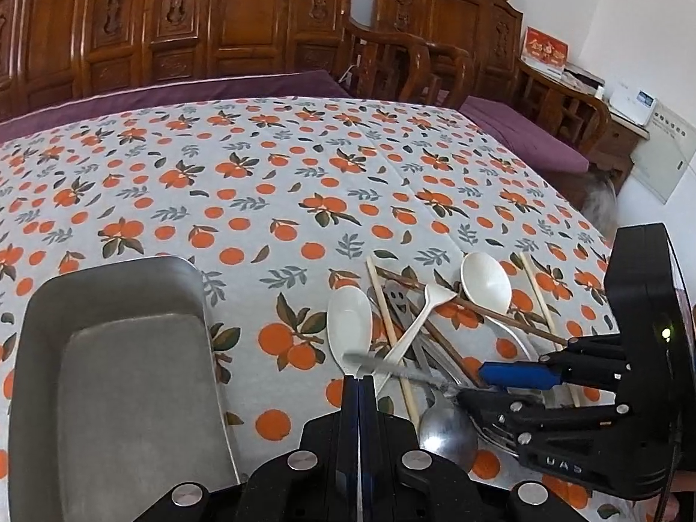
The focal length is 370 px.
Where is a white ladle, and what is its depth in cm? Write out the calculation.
Pixel: (347, 313)
Edges: (326, 330), (372, 330)
Apparent size = 372 - 326 = 46 px
Actual size ≈ 3.3 cm
Depth = focal length * actual size / apparent size = 370 * 3.3 / 46 = 26.5 cm
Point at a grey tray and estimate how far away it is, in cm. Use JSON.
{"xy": [117, 413], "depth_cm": 18.5}
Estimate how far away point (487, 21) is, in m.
1.18
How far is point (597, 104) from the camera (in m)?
1.00
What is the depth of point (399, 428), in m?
0.10
